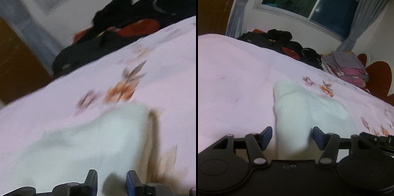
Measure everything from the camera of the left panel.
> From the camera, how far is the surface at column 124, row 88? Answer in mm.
about 317 mm
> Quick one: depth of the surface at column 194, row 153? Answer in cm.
about 17.6 cm
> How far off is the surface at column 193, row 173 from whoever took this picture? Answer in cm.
about 16.2 cm
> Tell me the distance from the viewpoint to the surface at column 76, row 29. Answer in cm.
about 185.7 cm
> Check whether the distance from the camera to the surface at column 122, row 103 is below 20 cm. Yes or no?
no
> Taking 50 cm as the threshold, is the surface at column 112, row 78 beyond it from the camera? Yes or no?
no
